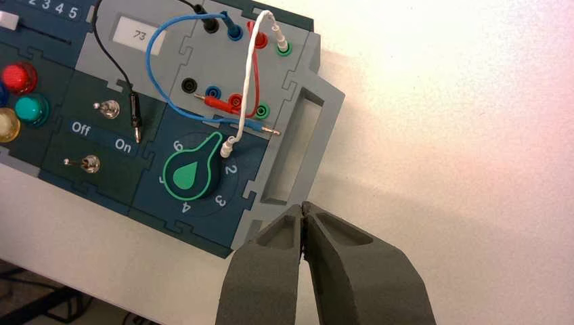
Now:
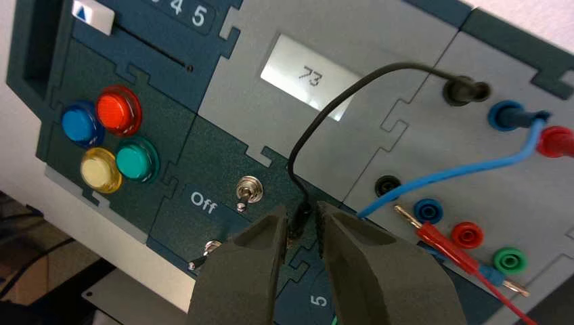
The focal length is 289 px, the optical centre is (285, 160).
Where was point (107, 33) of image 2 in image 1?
[13, 29]
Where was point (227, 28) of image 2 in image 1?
[90, 17]
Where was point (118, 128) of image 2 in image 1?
[18, 89]
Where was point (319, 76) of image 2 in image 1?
[144, 34]
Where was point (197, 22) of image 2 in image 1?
[72, 16]
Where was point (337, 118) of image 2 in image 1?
[156, 54]
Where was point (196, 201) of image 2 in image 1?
[76, 129]
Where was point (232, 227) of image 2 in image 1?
[102, 140]
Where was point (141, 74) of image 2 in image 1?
[37, 52]
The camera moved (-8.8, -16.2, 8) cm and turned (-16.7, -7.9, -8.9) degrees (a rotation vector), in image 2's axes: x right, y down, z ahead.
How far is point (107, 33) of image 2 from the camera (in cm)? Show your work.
Same point in image 1: (13, 29)
Lens distortion: small
Corrected for the turn = (13, 29) rotated by (16.7, 7.9, 8.9) degrees = (64, -112)
Parallax in y = -112 - 33 = -145 px
Pixels from centre = -112 - 160 = -272 px
Depth = (focal length * move down - pixels from centre * move ahead) / parallax = (289 * (-16.2) - (-272) * 8) / (-145) = (-4681.8 - (-2176)) / (-145) = -2505.8 / (-145) = 17.3 cm
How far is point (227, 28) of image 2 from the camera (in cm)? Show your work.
Same point in image 1: (90, 17)
Lens distortion: small
Corrected for the turn = (90, 17) rotated by (16.7, 7.9, 8.9) degrees = (141, -123)
Parallax in y = -123 - 28 = -151 px
Pixels from centre = -123 - 160 = -283 px
Depth = (focal length * move down - pixels from centre * move ahead) / parallax = (289 * (-16.2) - (-283) * 8) / (-151) = (-4681.8 - (-2264)) / (-151) = -2417.8 / (-151) = 16.0 cm
